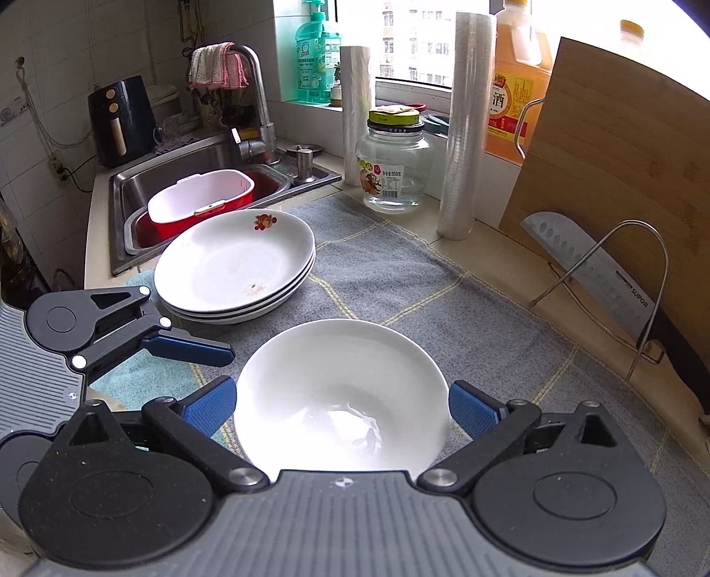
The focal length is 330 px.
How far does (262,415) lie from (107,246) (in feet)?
1.703

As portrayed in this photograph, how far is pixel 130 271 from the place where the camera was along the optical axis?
0.414 metres

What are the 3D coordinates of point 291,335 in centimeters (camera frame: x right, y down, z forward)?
(-2.9, 1.7, 18.5)

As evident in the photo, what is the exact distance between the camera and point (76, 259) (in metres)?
1.443

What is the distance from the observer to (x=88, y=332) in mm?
133

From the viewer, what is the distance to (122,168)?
2.771 feet

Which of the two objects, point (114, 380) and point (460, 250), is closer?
point (114, 380)

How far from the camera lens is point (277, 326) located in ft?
1.051

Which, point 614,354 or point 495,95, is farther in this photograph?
point 495,95

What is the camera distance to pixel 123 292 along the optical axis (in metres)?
0.167

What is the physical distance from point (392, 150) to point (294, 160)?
0.317 m

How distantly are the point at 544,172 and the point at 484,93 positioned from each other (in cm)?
11.2

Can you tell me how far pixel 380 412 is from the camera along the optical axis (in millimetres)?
195

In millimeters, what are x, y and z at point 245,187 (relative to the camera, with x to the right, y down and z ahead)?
(-193, -231, 603)

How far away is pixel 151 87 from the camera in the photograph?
3.447 feet

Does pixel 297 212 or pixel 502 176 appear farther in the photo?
pixel 297 212

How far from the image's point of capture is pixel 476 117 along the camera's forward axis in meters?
0.314

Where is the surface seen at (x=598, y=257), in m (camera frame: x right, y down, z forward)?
(0.247, -0.046, 0.248)

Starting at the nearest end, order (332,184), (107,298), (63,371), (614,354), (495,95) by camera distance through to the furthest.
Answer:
(63,371)
(107,298)
(614,354)
(495,95)
(332,184)

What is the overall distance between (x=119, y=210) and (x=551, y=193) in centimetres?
80.2

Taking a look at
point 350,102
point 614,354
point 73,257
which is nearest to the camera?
point 614,354

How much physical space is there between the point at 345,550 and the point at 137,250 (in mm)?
555

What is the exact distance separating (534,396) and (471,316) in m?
0.106
